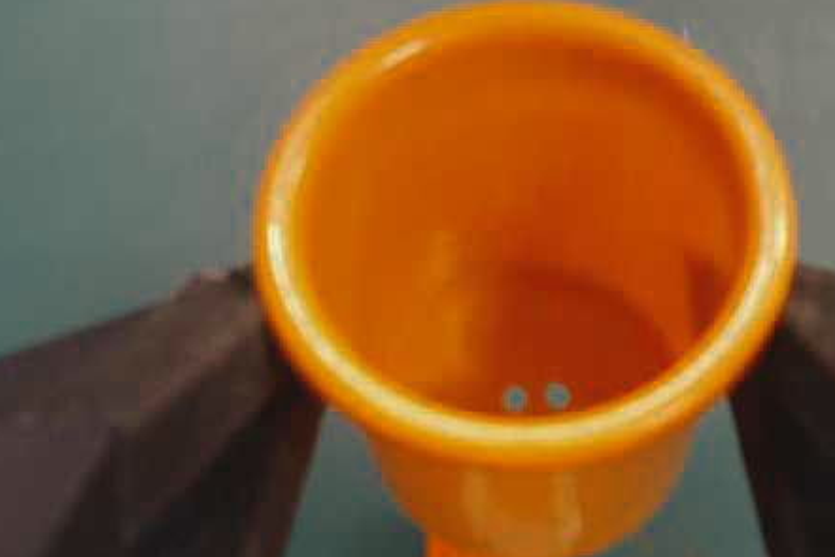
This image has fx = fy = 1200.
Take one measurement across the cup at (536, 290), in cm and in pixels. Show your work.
Physical span ≈ 5.2 cm
Opposite edges: (330, 401), (783, 159)
Span in pixels = √((783 − 330)² + (401 − 159)²) = 514 px
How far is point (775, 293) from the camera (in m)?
0.115
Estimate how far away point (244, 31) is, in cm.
30.3
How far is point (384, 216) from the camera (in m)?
0.146
